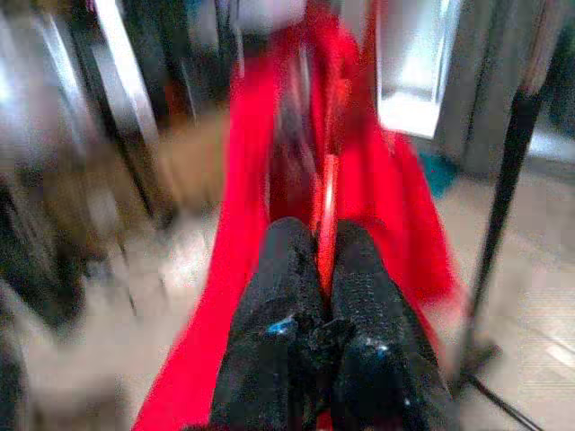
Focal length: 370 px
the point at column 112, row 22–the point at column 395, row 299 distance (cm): 118.2
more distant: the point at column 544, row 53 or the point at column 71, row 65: point at column 71, row 65
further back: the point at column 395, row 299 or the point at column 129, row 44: point at column 129, row 44
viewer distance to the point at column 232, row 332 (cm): 6.3
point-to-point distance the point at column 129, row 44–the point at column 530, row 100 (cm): 104.3
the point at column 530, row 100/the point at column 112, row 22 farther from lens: point at column 112, row 22
